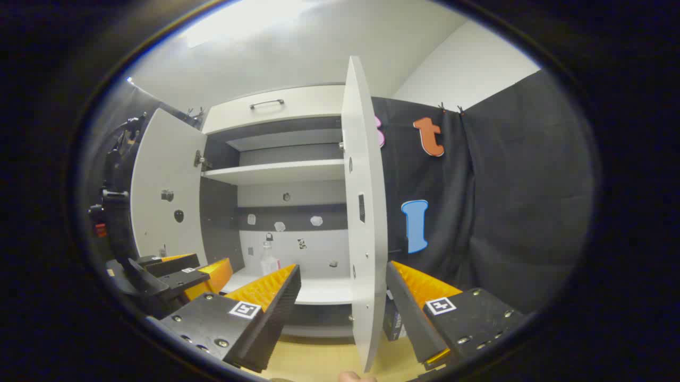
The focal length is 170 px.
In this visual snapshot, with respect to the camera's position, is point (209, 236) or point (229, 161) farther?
point (229, 161)

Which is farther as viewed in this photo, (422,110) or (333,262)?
(422,110)

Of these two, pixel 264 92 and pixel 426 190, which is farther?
pixel 426 190

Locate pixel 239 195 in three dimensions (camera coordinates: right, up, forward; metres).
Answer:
(-0.490, -0.009, 0.726)

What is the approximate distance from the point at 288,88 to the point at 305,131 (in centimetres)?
20.2

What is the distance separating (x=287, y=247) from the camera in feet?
2.399

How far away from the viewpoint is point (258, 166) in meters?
0.462

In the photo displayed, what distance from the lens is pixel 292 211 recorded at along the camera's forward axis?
747 mm

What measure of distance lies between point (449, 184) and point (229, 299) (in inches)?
37.55

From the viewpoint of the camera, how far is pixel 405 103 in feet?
2.896

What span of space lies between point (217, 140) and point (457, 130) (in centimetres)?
130.2

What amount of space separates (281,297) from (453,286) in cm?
106.7

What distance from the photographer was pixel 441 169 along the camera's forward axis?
782 mm

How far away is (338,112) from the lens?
45.3cm

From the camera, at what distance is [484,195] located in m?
0.660

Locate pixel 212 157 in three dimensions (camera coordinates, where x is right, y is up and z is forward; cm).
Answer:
(-48.7, 15.8, 49.5)

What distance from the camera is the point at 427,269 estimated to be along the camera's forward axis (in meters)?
0.707
